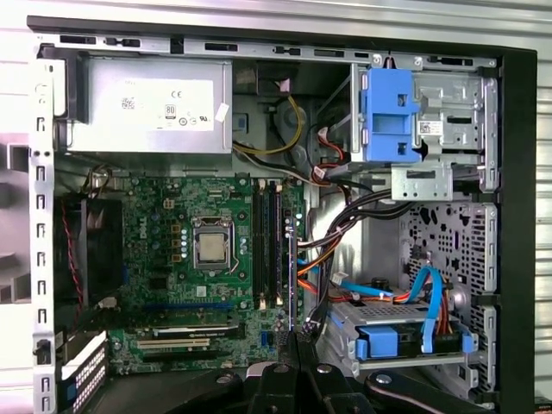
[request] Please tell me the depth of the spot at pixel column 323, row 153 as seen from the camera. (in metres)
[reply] 0.453 metres
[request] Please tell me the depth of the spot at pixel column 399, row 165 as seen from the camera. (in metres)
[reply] 0.308 metres
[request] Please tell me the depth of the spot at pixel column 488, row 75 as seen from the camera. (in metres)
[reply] 0.312 metres
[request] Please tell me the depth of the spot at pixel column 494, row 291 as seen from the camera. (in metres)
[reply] 0.320 metres
